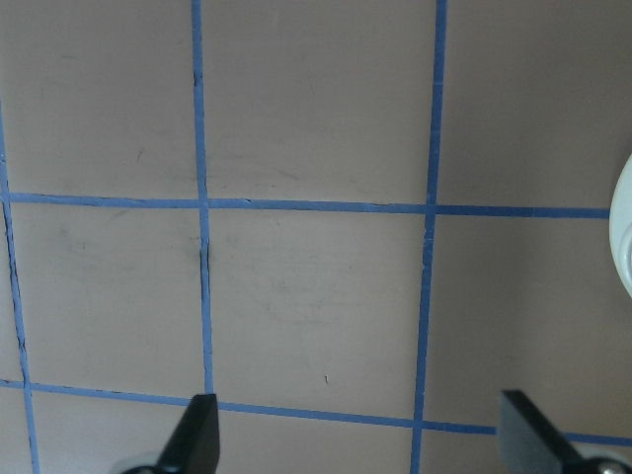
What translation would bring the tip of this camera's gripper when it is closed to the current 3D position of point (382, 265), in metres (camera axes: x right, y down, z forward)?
(0.053, -0.028, 0.315)

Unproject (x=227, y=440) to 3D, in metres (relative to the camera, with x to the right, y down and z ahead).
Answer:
(-0.110, 0.242, 0.540)

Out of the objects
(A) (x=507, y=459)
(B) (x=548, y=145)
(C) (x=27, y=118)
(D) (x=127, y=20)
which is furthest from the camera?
(C) (x=27, y=118)

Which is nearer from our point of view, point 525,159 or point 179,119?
point 525,159

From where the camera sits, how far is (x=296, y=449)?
20.83 inches

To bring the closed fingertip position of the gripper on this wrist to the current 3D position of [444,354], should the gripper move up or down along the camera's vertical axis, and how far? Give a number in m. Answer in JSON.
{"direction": "down", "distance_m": 0.066}

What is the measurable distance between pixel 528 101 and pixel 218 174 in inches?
12.36

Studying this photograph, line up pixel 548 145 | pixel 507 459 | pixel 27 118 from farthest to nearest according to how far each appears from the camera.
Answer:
pixel 27 118
pixel 548 145
pixel 507 459

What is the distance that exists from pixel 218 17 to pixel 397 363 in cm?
40.2

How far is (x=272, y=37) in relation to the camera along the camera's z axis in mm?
450

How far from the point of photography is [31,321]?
0.551 meters

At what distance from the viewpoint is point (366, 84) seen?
0.445 metres

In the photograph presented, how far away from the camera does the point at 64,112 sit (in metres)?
0.496

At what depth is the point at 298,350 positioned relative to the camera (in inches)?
19.94

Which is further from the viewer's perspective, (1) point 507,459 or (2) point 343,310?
(2) point 343,310

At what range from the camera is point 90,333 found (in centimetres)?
54.2

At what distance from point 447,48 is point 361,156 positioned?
0.418ft

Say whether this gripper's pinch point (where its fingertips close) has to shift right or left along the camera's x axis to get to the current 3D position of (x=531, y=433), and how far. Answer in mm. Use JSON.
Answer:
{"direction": "right", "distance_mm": 44}

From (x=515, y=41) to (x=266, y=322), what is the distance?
1.231 ft

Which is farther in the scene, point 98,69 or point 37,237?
point 37,237

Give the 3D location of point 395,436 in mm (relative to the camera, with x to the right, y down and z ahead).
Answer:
(84, 224, 508)

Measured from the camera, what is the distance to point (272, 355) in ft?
1.682

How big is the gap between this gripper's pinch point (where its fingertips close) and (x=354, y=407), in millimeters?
374

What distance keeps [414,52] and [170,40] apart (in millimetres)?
245

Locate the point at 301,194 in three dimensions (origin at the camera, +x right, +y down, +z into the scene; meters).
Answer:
(-0.019, -0.044, 0.474)

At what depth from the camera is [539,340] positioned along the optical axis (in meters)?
0.465

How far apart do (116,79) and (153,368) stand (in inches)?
12.89
